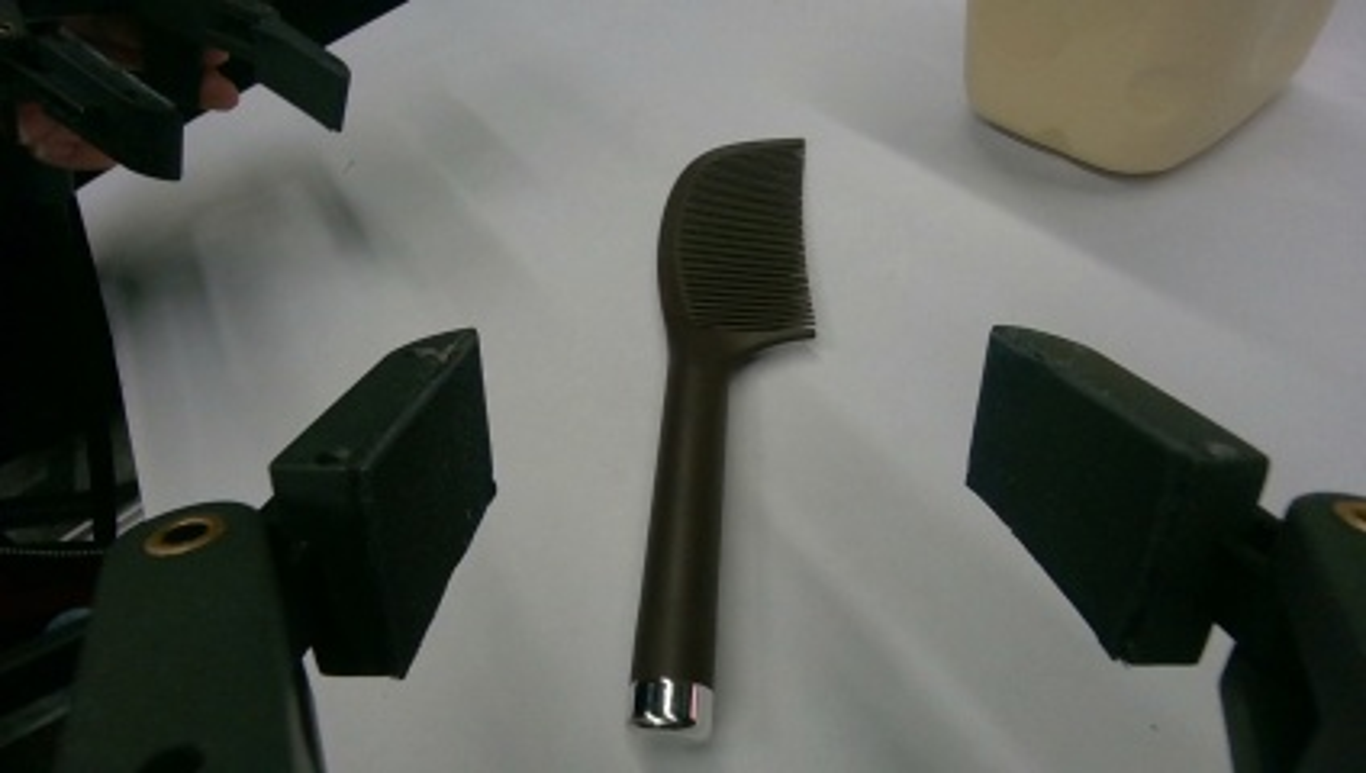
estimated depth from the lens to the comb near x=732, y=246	24 cm
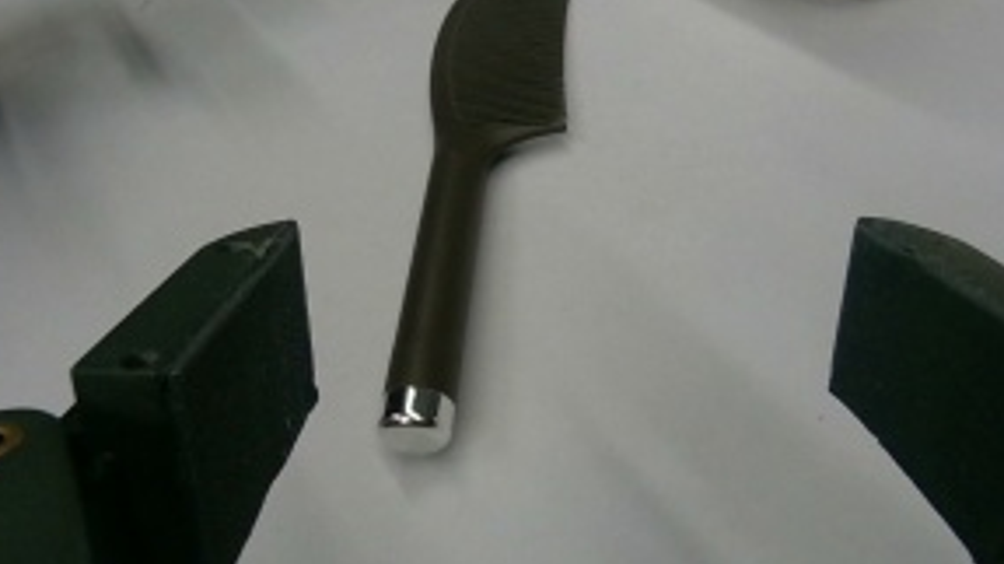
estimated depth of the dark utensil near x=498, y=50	29 cm
